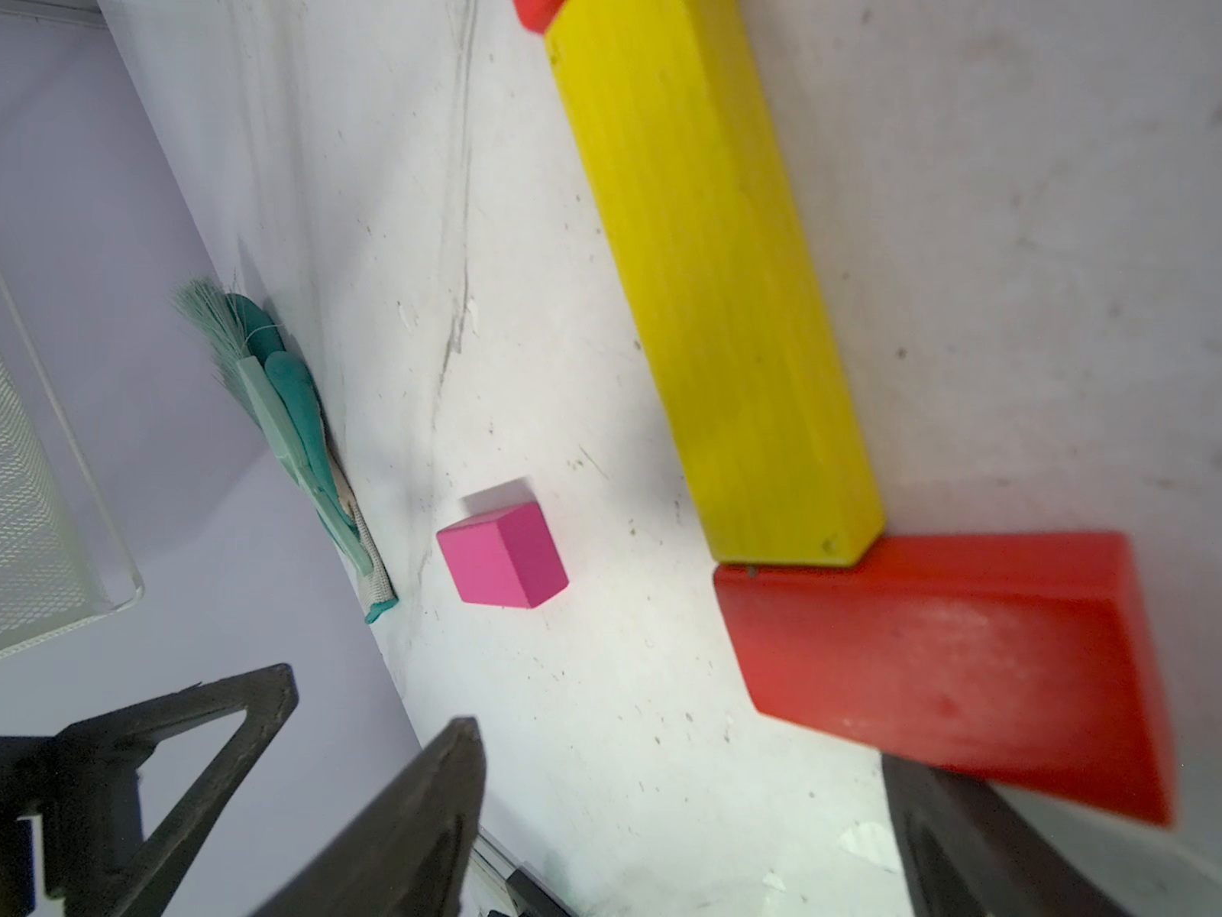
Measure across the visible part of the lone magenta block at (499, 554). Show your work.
Actual size ≈ 3.0 cm
Opposite edges: (484, 513), (521, 608)
Size in the image = √((521 - 484)² + (608 - 513)²) = 102 px
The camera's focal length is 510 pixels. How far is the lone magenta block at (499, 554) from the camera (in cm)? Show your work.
Depth = focal length · actual size / size in the image = 510 · 3.0 / 102 = 15.0 cm
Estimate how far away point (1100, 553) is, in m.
0.063
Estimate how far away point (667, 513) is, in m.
0.123
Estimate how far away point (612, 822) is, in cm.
20.5
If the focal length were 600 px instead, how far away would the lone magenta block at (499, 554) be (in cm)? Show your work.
Depth = focal length · actual size / size in the image = 600 · 3.0 / 102 = 17.6 cm
